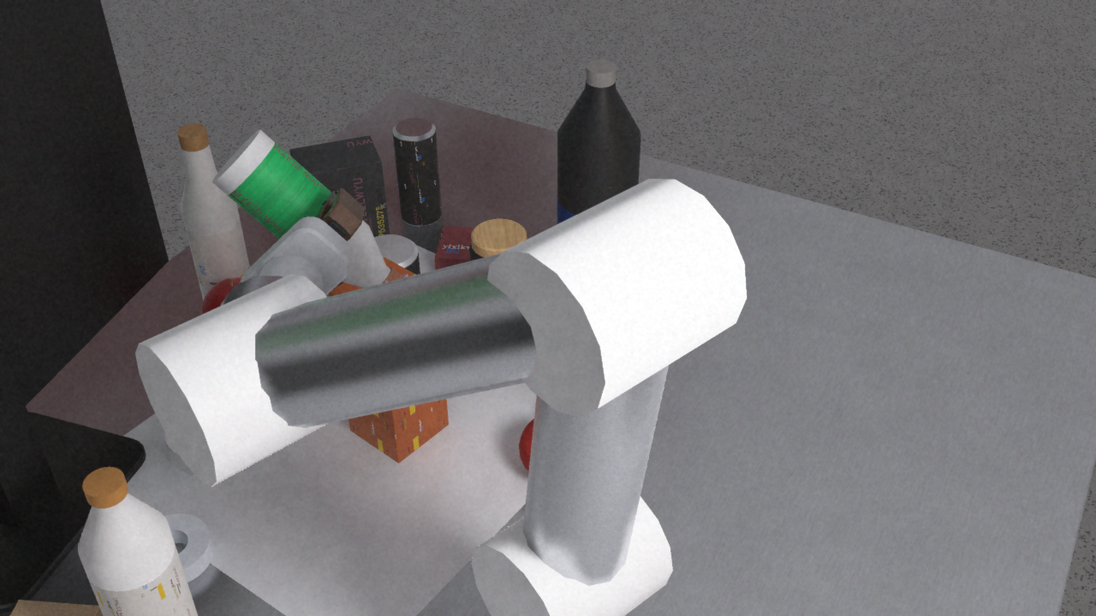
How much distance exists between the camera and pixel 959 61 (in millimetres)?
3504

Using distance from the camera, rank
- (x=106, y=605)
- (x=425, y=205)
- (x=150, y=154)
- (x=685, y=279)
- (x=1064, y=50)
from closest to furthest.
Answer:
1. (x=685, y=279)
2. (x=106, y=605)
3. (x=425, y=205)
4. (x=150, y=154)
5. (x=1064, y=50)

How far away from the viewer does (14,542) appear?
1078mm

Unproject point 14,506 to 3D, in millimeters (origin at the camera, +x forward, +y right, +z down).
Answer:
(1075, -495, 185)

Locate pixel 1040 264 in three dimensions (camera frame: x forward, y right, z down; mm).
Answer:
(1422, 605, -53)

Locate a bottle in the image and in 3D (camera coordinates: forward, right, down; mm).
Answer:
(209, 214), at (1263, -370, -102)

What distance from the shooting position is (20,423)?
1.06 metres

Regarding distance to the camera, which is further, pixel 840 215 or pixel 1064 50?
pixel 1064 50

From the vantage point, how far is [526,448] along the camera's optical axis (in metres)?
1.12

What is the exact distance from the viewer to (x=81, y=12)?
1.07m

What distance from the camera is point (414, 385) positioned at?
67.9 centimetres

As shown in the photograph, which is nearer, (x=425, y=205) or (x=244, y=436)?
(x=244, y=436)

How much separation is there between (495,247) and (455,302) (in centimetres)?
60.3

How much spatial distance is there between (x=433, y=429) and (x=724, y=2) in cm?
295.9

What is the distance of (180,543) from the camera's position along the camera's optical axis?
3.574 ft

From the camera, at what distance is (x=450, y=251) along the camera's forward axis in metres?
1.40

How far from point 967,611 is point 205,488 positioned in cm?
72.5

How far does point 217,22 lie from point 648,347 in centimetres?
344.1
